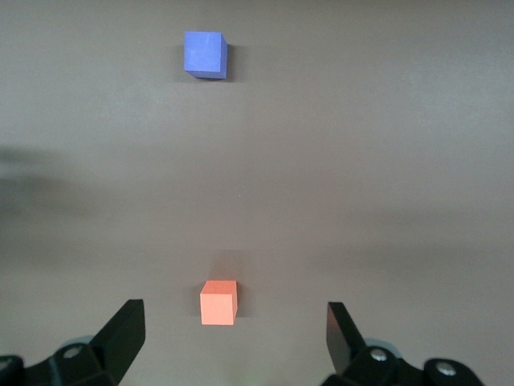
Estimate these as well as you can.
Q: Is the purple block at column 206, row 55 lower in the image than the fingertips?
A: No.
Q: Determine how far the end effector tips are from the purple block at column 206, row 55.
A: That's about 44.3 cm.
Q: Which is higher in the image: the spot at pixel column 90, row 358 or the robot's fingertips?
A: In the image, the robot's fingertips appear higher than the spot at pixel column 90, row 358.
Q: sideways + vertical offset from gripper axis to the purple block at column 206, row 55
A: Move the gripper 7.0 cm to the left and 24.2 cm up.
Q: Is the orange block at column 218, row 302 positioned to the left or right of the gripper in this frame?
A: The orange block at column 218, row 302? left.
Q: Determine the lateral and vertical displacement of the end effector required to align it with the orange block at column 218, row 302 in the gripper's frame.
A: The alignment correction needed for the orange block at column 218, row 302 in the gripper frame is 6.2 cm to the left and 19.1 cm down.
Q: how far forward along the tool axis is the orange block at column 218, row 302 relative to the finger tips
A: Roughly 39.9 cm.
